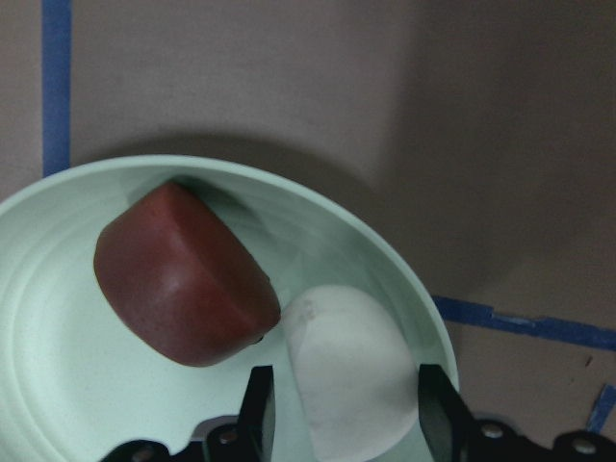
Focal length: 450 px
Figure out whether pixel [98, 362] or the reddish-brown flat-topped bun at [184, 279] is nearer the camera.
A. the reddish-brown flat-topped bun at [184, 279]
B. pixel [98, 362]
A. the reddish-brown flat-topped bun at [184, 279]

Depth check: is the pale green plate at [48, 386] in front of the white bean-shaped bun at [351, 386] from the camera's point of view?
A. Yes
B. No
B. No

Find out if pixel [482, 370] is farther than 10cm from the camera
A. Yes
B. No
A. Yes

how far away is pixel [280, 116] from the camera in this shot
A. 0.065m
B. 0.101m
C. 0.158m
C. 0.158m

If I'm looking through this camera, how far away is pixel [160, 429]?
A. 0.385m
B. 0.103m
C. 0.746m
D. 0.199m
D. 0.199m

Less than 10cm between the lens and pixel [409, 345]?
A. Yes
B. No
B. No

